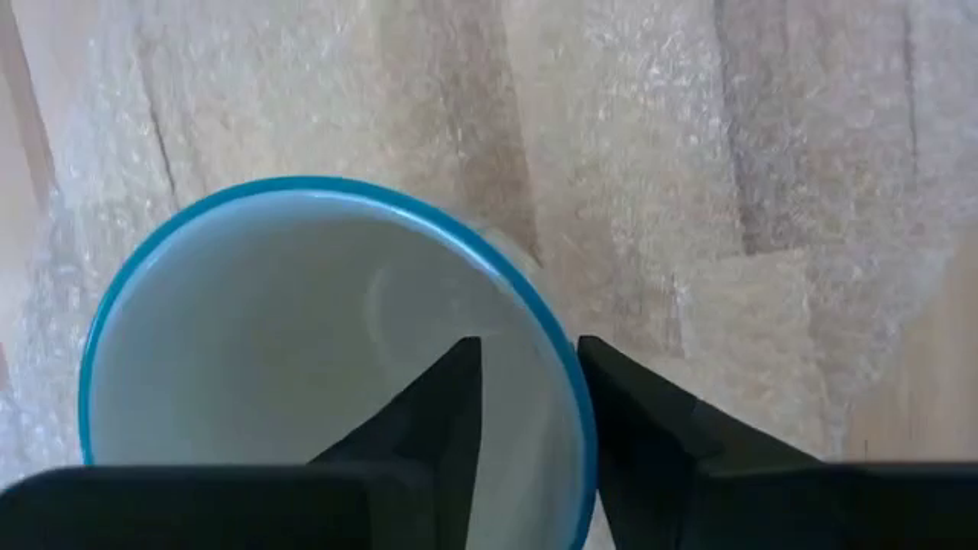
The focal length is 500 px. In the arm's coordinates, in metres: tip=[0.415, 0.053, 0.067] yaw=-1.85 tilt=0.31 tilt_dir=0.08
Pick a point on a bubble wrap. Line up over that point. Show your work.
Bubble wrap: pixel (711, 147)
Going straight down, the gripper lands at: (540, 315)
Error right in the image ≈ 0.057 m
Error up in the image ≈ 0.059 m
Image right, in the arm's axes = (cos(yaw), sin(yaw)) = (cos(-1.85), sin(-1.85)) = (-0.276, -0.961)
Image up, in the arm's axes = (-sin(yaw), cos(yaw)) = (0.961, -0.276)
Move = error right * image right + error up * image up = 0.057 * (-0.276, -0.961) + 0.059 * (0.961, -0.276) = (0.041, -0.071) m
Target = tip + move = (0.415, 0.053) + (0.041, -0.071) = (0.456, -0.018) m
Distance to move = sqrt(0.041^2 + (-0.071)^2) = 0.082 m
Lined up already (within 0.02 m)? 0.082 >= 0.02, so no
